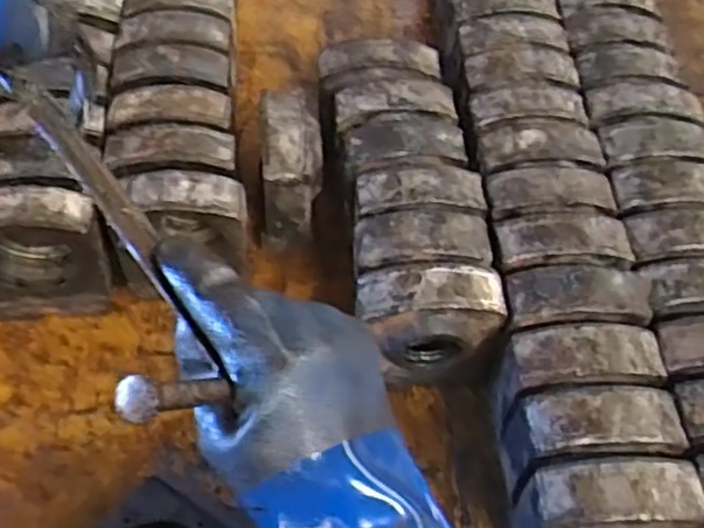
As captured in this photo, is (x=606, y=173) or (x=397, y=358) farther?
(x=606, y=173)

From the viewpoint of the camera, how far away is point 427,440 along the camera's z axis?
0.920 metres

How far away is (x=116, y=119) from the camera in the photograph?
984 mm

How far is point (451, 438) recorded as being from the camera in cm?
93.6

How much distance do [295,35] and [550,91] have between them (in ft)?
1.704

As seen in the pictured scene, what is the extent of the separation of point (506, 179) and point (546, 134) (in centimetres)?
9.9

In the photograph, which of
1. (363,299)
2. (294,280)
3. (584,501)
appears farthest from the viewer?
(294,280)

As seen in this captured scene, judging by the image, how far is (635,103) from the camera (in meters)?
1.038

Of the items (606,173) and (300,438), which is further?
(606,173)

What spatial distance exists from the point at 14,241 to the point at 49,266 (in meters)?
0.054

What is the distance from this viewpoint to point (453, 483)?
88.4 cm

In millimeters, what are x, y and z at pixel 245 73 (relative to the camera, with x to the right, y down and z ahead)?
(-185, -333, 1302)

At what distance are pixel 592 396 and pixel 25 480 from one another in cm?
65.2

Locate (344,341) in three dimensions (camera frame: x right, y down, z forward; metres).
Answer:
(-0.003, 0.038, 0.361)

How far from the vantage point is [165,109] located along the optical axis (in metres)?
0.984

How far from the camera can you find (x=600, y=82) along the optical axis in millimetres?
1066

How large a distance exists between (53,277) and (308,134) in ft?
1.269

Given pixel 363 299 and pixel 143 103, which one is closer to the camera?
pixel 363 299

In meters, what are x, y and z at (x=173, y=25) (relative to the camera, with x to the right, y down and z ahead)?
(-0.258, -0.344, 1.075)

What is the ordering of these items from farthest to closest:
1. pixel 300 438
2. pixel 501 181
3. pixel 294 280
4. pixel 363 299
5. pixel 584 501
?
pixel 294 280 > pixel 501 181 > pixel 363 299 > pixel 584 501 > pixel 300 438

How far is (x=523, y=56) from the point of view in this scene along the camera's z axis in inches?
42.27

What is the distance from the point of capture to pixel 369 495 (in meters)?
0.336

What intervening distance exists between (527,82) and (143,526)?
0.753 metres
